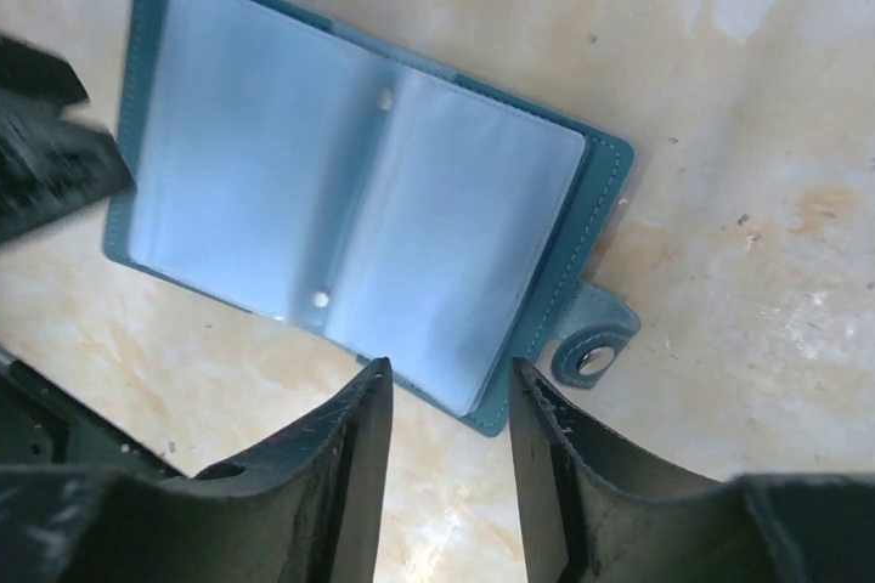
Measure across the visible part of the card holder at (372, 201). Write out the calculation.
Actual size ≈ 14.7 cm
Opposite edges: (122, 108), (579, 297)
Size in pixels = sqrt((579 - 122)^2 + (297 - 108)^2) = 495 px
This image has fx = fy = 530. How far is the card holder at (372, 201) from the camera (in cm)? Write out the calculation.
Depth = focal length * actual size / size in pixels = 530 * 14.7 / 495 = 15.7 cm
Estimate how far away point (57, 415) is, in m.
0.261
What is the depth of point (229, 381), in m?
0.219
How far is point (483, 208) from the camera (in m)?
0.156
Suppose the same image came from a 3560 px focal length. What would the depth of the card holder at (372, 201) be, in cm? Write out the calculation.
Depth = focal length * actual size / size in pixels = 3560 * 14.7 / 495 = 105.7 cm
